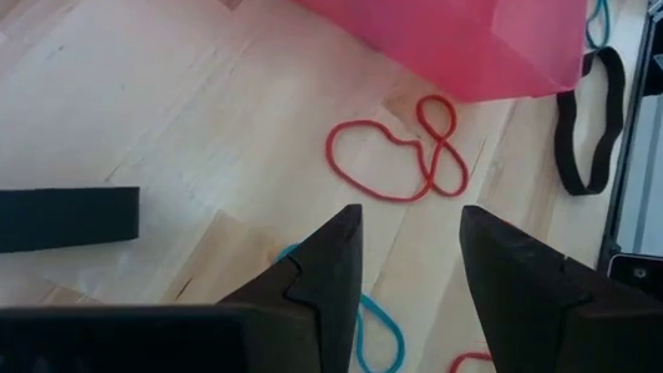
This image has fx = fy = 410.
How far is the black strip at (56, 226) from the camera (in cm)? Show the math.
True span ≈ 1.9 cm
Edges: (56, 190), (57, 248)
Apparent span = √((57 − 56)² + (248 − 190)²) = 58 px
Distance from the camera = focal length × true span ÷ apparent span = 410 × 1.9 ÷ 58 = 13.4 cm
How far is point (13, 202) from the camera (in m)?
0.12
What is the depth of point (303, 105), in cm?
20.1
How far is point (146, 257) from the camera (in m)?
0.16
